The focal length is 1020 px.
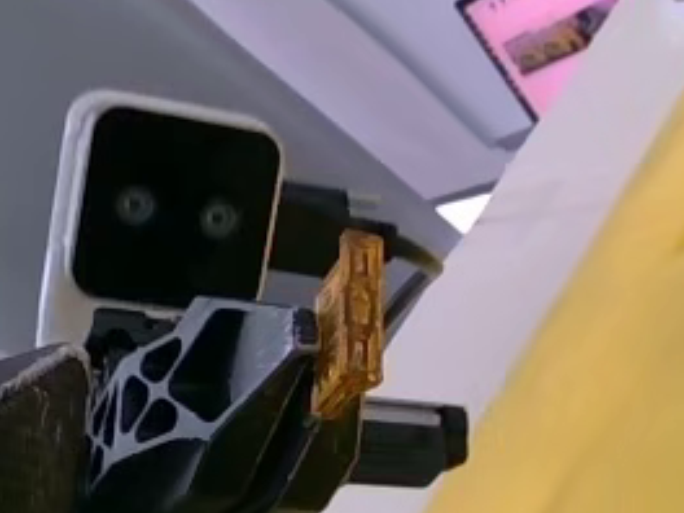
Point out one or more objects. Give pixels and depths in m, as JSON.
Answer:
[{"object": "orange fuse", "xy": [353, 327], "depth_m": 0.121}]

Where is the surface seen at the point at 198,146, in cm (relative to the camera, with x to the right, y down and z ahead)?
(-3.0, -2.3, 21.2)

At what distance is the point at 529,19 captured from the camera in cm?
112.2

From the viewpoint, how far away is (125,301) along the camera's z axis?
8.38 inches

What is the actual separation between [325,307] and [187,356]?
0.03m

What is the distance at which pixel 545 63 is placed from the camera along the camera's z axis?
3.826 ft

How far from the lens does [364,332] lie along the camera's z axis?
0.12 m

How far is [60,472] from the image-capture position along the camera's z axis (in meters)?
0.10

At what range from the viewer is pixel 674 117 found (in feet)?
1.68

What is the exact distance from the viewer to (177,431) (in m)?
0.14

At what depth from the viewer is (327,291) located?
0.425 ft

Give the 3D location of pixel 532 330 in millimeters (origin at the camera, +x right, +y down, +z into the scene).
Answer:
(96, 37, 513)
